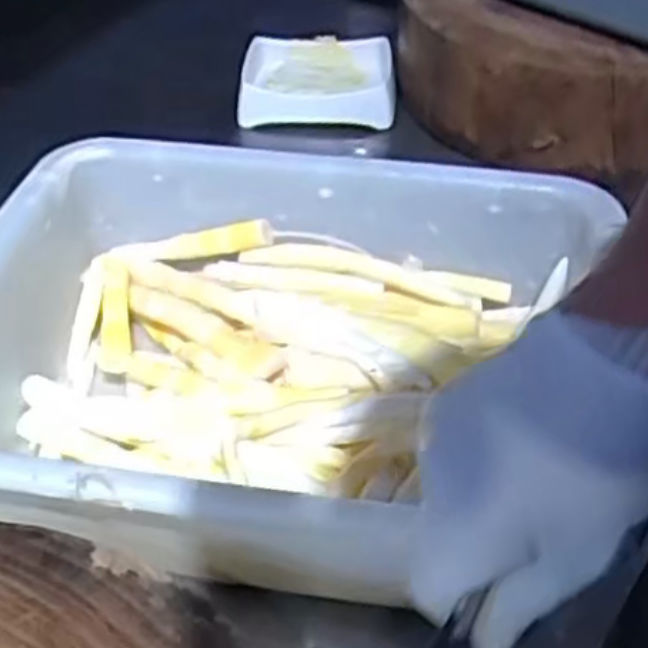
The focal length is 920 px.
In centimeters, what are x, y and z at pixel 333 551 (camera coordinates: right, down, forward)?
(0.5, 11.4, 45.3)

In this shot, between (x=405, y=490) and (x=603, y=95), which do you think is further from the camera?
(x=603, y=95)

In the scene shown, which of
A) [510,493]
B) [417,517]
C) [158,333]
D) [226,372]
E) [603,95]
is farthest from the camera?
[603,95]

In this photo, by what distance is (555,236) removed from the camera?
2.089 ft

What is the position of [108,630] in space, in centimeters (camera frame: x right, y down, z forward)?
(-9.6, 13.6, 39.6)

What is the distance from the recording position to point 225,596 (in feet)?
1.72

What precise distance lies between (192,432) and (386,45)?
20.83 inches

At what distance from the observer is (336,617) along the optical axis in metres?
0.52

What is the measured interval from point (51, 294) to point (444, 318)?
10.93 inches

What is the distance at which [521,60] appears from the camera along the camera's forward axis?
76.9 cm

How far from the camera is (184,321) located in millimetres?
650

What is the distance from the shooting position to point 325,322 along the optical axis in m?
0.64

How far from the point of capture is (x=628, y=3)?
0.79 m

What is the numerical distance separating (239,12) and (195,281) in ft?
1.69

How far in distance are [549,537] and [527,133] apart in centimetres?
59.7

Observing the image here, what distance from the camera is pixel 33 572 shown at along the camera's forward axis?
1.381 feet

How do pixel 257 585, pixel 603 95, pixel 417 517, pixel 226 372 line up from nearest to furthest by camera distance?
pixel 417 517 < pixel 257 585 < pixel 226 372 < pixel 603 95

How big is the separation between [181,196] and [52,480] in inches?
10.92

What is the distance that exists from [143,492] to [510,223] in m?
0.33

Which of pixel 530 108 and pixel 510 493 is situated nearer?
pixel 510 493

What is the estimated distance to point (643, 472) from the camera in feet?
0.94

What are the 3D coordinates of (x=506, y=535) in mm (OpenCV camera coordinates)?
(58, 67, 288)

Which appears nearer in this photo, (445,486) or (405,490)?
(445,486)
